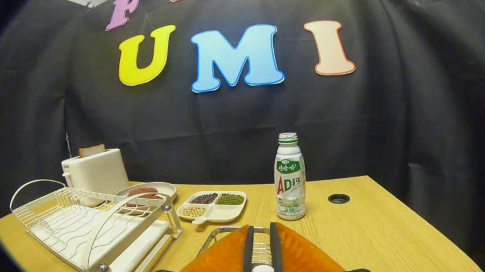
**Question:** Would a ruler show the bottle at <290, 165> as wider than 4.3 in? Yes or no?
**Answer:** no

**Question:** Estimate the distance that separates the white dish rack at <108, 238> and the bottle at <290, 165>. In inches, please. No need to be exact. Just the number.
**Answer:** 16

**Question:** If I'm looking through this camera, how far away is the white dish rack at <108, 238> (inches)? No need to be exact. Just the number.
**Answer:** 10

